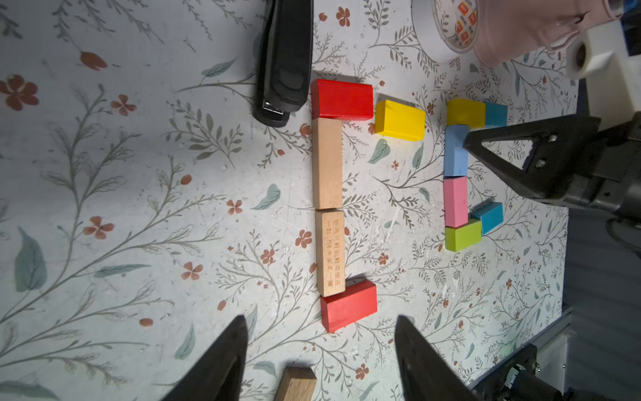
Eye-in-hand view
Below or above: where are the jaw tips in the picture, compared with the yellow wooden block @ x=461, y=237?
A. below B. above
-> A
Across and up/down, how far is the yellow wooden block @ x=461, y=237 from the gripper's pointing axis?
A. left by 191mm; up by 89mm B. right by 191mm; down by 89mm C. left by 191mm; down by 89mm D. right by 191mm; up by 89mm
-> B
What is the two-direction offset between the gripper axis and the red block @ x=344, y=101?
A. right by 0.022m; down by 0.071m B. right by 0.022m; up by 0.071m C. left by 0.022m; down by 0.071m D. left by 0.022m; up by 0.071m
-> B
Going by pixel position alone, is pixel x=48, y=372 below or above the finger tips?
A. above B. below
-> B
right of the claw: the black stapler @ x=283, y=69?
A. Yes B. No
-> B
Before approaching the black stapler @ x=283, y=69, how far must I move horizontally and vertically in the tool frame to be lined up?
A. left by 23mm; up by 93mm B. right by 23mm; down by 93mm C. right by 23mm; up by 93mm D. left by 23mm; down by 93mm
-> A
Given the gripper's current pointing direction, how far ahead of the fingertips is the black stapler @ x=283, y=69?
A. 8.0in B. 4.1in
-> B
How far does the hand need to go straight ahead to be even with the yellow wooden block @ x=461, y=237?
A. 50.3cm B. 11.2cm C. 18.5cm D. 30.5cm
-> C
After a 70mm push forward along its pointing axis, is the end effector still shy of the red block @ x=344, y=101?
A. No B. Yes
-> B
